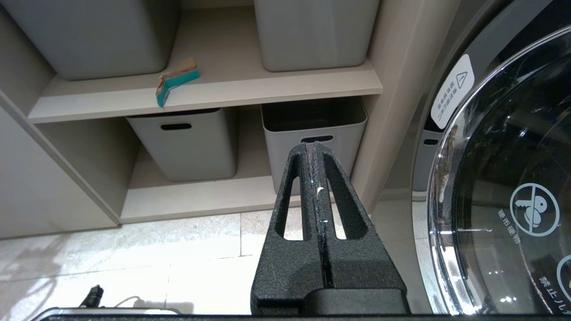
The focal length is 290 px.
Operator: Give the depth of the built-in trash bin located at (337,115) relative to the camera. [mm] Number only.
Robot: 911
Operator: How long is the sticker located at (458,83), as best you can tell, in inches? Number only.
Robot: 3.3
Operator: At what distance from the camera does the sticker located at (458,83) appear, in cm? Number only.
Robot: 33.9
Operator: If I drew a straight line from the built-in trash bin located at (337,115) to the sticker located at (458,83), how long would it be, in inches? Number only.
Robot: 22.7
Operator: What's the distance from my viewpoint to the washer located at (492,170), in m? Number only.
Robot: 0.327
